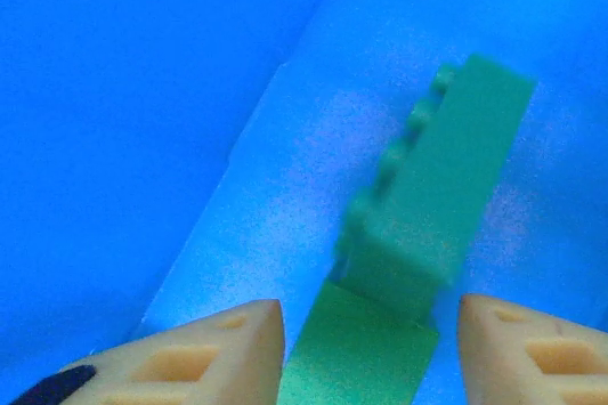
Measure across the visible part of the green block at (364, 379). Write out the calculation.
Actual span ≈ 3.0 cm
Edge pixels: (294, 348), (411, 400)
Span in the image = √((411 − 294)² + (400 − 348)²) = 128 px
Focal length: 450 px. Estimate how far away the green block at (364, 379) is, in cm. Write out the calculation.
Distance = focal length × actual span / span in the image = 450 × 3.0 / 128 = 10.5 cm
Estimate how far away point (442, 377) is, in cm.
13.7
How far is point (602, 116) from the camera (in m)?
0.143
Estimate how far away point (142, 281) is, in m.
0.125
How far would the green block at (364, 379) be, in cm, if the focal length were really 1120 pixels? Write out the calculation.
Distance = focal length × actual span / span in the image = 1120 × 3.0 / 128 = 26.2 cm
